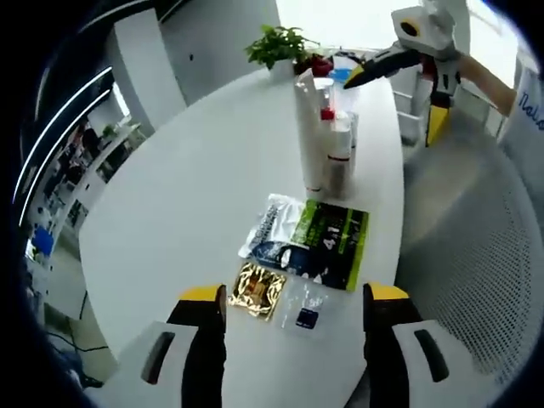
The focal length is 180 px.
Question: Compare the depth of the point at (238,161) and the point at (286,107); which is closer to the camera?
Answer: The point at (238,161)

Question: The point at (238,161) is how far from the point at (293,113)?
Answer: 24.6 centimeters

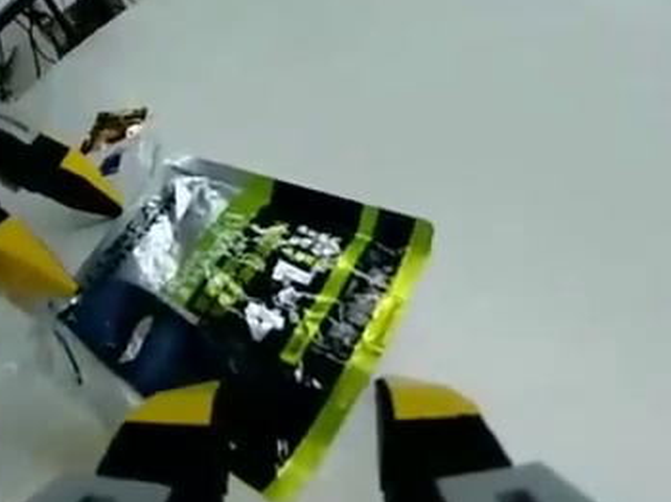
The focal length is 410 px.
Question: Compare the depth of the point at (614,309) and the point at (252,62); which is closer to the camera?
Answer: The point at (614,309)

Question: The point at (202,117) is how far from the point at (614,309)?
Answer: 24.6 centimeters

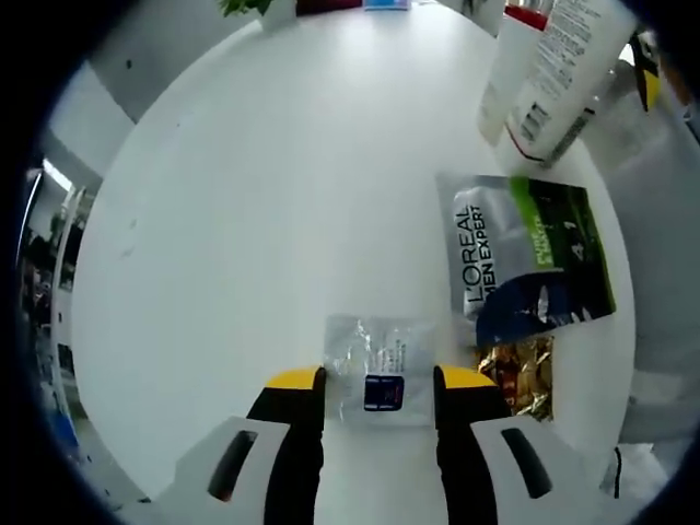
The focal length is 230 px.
Question: Compare the depth of the point at (356,346) and the point at (463,109); which is closer to the camera?
Answer: The point at (356,346)

Question: The point at (317,277) is how far from the point at (463,109)?
Answer: 20.6 centimeters

